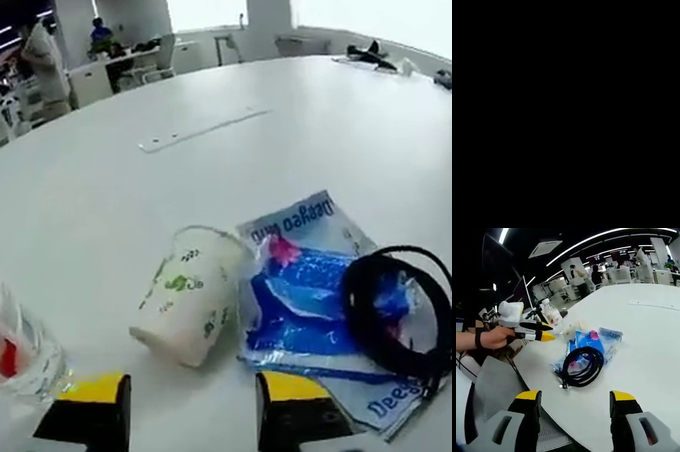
the plastic pouch @ (314,294) camera range ... 20.0 cm
dist the plastic pouch @ (314,294) to the point at (217,242) ... 8.3 cm
viewer distance to the paper cup @ (190,295) ... 16.3 cm
the white desk @ (347,131) → the paper cup @ (190,295) length ... 46.1 cm
dist the point at (152,244) to the point at (332,58) ... 160.2 cm
the white desk @ (347,131) range from camera ... 47.9 cm
viewer distance to the point at (368,169) ... 36.9 cm
depth reading for the point at (11,188) ... 43.7 cm
